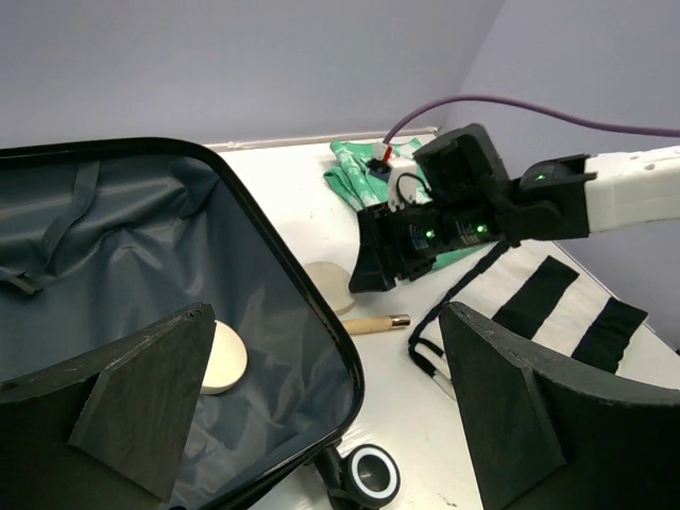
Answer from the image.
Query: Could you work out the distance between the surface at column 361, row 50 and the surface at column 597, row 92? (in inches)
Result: 17.7 in.
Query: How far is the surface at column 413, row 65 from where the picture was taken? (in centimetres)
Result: 87.3 cm.
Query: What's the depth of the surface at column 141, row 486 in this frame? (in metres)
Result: 0.096 m.
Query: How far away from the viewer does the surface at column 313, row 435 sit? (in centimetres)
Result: 33.8 cm.
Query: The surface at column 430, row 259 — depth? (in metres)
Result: 0.494 m.
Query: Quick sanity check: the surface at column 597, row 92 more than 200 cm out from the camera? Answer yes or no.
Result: No.
